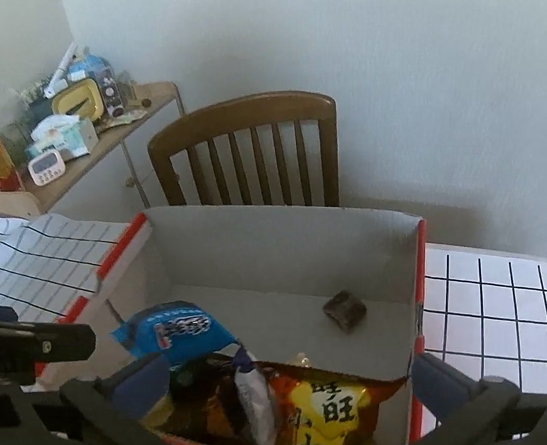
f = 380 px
does the red-and-yellow bag seen at <330, 410> sit further than 0.1 m away from the lens
Yes or no? Answer: yes
Which of these is closer to the viewer: the small white sachet seen at <255, 403> or the point at <508, 261>? Answer: the small white sachet seen at <255, 403>
Can you see whether the point at <306, 221> or the point at <11, 42> is farther from the camera? Answer: the point at <11, 42>
What depth would a depth sensor at the camera report for the point at <149, 135>? Answer: 0.982 m
Estimate depth: the point at <236, 237>. Answer: 0.376 m
